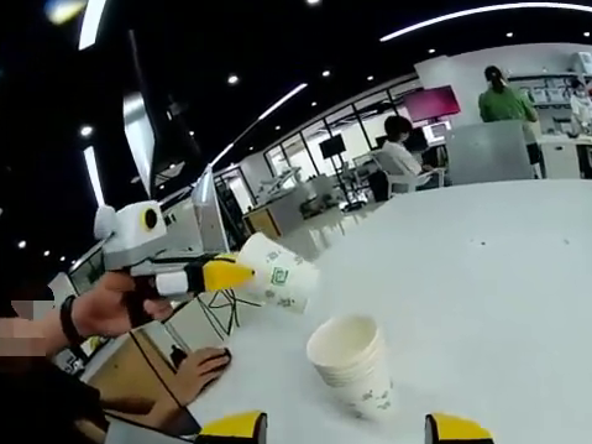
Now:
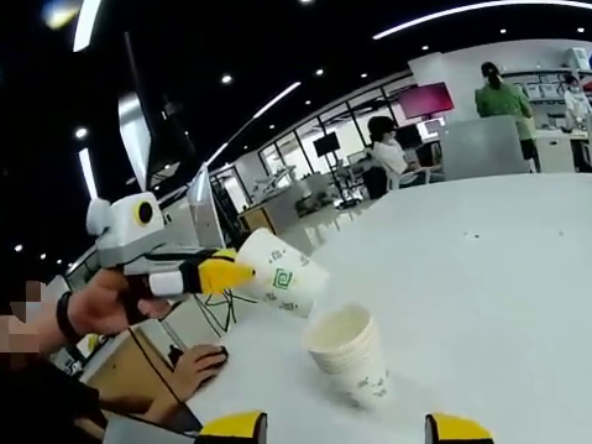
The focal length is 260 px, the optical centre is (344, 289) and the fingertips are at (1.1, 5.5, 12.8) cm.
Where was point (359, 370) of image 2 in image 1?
[363, 383]
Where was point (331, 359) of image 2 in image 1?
[336, 372]
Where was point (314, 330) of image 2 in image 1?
[319, 341]
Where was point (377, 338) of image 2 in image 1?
[383, 351]
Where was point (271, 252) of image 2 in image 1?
[268, 253]
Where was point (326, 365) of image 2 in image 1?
[330, 378]
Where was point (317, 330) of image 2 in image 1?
[321, 342]
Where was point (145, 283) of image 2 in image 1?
[151, 284]
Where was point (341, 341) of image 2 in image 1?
[347, 356]
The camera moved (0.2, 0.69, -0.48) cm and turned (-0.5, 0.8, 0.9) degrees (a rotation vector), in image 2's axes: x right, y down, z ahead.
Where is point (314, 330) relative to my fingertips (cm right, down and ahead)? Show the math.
In image 1: (319, 341)
Lens distortion: small
With the camera's turn undone = (319, 341) rotated by (0.5, -0.8, -0.9) degrees = (316, 339)
Shift in y = 339 - 330 = 9 px, too small to triangulate
Estimated depth ≈ 27.3 cm
Right of the camera = (x - centre x) × depth / focal length = (314 - 344) × 27.3 / 260 = -3.1 cm
Down from the camera = (y - centre y) × depth / focal length = (330 - 289) × 27.3 / 260 = 4.3 cm
From the fingertips = (right, down, depth) - fingertips = (-3.1, 4.3, 27.3) - (1.1, 5.5, 12.8) = (-4.2, -1.2, 14.5) cm
Between the fingers? no
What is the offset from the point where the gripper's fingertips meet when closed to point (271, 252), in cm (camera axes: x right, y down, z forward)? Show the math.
In image 1: (268, 253)
Lens distortion: small
With the camera's turn undone = (268, 253) rotated by (0.5, -0.8, -0.9) degrees = (263, 252)
Shift in x = 263 - 271 = -8 px, too small to triangulate
Estimated depth ≈ 22.5 cm
Right of the camera ≈ -6.5 cm
Down from the camera ≈ -3.3 cm
From the fingertips = (right, down, depth) - fingertips = (-6.5, -3.3, 22.5) - (1.1, 5.5, 12.8) = (-7.6, -8.8, 9.7) cm
Between the fingers? no
